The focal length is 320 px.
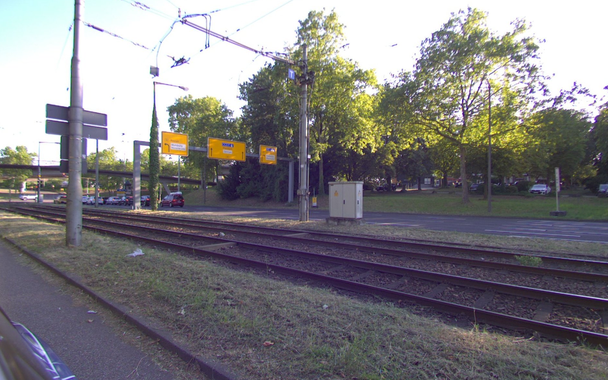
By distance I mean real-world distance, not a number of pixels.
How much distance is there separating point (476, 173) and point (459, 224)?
71.6 ft

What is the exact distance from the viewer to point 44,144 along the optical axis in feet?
174

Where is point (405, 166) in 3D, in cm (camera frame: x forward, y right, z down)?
(5424, 1694, -388)

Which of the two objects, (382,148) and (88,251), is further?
(382,148)

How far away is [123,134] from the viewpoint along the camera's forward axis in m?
22.8

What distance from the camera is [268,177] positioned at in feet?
150

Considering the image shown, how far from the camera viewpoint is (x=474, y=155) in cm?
3846

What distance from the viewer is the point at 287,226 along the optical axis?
14147mm

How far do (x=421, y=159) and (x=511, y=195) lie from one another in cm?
2353

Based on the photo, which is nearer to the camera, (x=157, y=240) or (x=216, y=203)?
(x=157, y=240)

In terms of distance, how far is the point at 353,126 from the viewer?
34.4 meters

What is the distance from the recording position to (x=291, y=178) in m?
40.1

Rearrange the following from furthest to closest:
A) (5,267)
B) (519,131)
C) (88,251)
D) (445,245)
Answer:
(519,131) > (445,245) > (88,251) > (5,267)

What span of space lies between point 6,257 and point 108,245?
2052 mm

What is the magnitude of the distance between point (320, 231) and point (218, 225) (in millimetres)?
5793

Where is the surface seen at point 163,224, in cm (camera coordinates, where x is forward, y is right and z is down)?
(1652, -723, 172)

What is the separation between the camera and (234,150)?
111ft

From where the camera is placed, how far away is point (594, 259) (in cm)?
737

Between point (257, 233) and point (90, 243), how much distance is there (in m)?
6.37

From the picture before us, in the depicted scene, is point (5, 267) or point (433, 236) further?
point (433, 236)

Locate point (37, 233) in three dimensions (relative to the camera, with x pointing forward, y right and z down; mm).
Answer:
(10956, -9152, 1448)

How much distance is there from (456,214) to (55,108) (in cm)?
2551

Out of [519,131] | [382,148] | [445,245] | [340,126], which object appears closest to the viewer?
[445,245]
